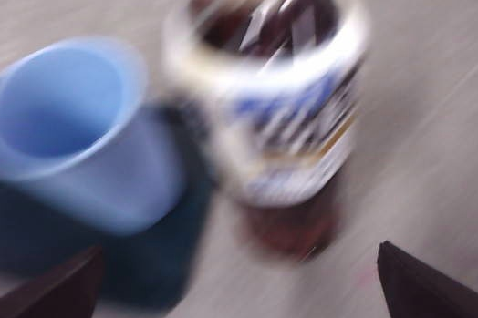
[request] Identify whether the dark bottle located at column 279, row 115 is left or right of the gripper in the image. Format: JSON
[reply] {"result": "right"}
